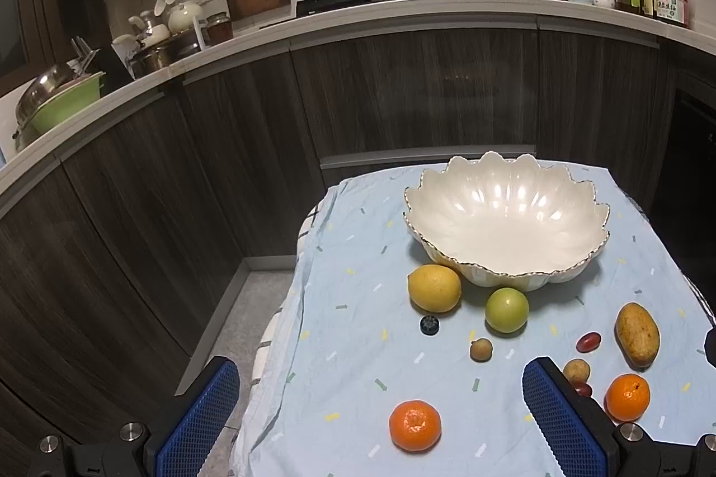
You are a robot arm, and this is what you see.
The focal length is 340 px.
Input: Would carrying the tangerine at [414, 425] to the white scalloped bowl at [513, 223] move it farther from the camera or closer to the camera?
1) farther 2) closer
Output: 1
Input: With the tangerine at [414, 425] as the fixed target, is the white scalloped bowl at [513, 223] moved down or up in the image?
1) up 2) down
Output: 2
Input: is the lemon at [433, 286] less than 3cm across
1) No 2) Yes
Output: 1
